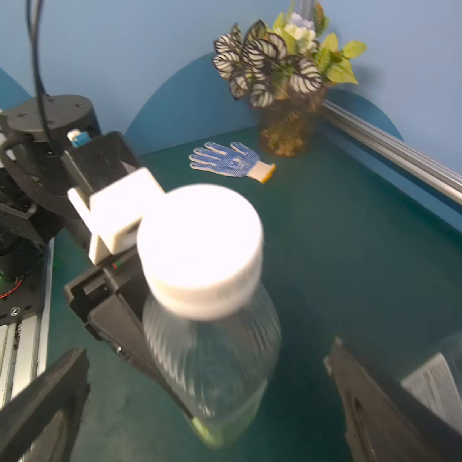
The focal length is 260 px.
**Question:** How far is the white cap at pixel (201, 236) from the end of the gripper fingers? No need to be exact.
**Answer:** 5 cm

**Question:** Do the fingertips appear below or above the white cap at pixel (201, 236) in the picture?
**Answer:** below

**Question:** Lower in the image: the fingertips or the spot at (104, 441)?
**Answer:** the spot at (104, 441)

